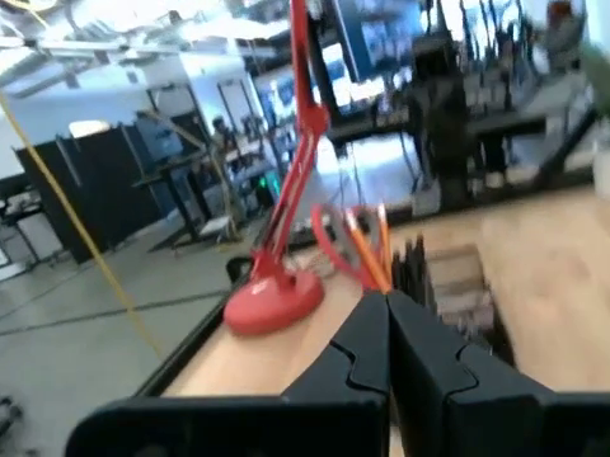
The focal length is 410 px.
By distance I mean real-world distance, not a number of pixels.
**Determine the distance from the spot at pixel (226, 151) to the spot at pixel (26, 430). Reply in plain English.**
The spot at pixel (26, 430) lies at a distance from the spot at pixel (226, 151) of about 343.8 centimeters.

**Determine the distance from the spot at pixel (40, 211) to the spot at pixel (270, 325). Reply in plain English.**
The spot at pixel (270, 325) lies at a distance from the spot at pixel (40, 211) of about 606.6 centimeters.

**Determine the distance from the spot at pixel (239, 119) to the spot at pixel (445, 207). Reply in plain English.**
The spot at pixel (445, 207) lies at a distance from the spot at pixel (239, 119) of about 462.0 centimeters.

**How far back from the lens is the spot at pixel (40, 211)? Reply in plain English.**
From where the picture was taken, the spot at pixel (40, 211) is about 559.2 centimeters away.

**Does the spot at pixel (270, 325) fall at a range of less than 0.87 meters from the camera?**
Yes.

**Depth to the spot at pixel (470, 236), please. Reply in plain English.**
Seen from the camera, the spot at pixel (470, 236) lies at a depth of 60.0 centimeters.

